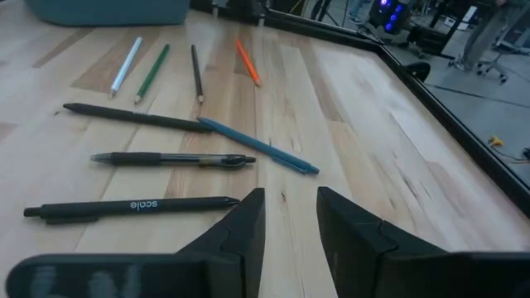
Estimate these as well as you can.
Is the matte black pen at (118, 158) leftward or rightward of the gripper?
left
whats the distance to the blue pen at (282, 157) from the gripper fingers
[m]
0.173
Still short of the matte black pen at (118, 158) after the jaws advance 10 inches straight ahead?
No
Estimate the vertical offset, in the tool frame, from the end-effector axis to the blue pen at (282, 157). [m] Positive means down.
0.051
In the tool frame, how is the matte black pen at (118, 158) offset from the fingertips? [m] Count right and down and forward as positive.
(-0.135, 0.030, 0.112)
